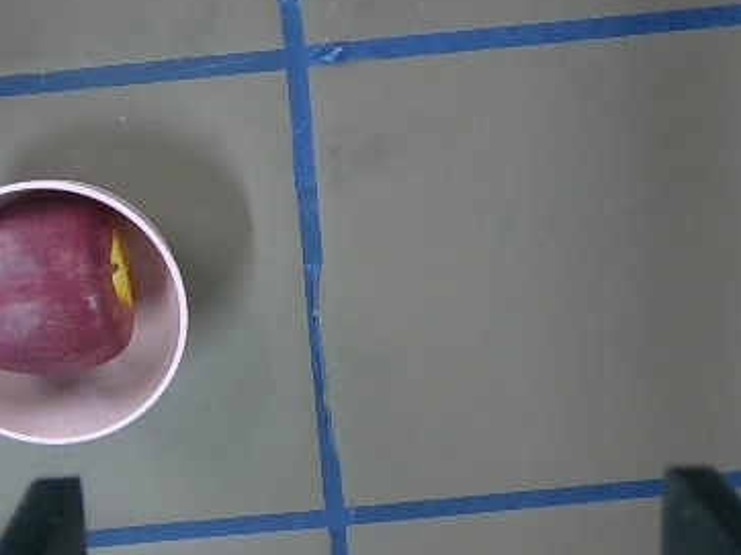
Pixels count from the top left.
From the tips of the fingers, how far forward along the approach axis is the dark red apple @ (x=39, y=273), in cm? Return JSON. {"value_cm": 22.9}
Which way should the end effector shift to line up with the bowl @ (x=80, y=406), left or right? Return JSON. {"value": "left"}
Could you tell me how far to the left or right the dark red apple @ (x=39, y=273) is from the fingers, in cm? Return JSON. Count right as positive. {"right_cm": -12.0}
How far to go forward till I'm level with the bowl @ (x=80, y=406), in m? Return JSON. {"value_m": 0.270}
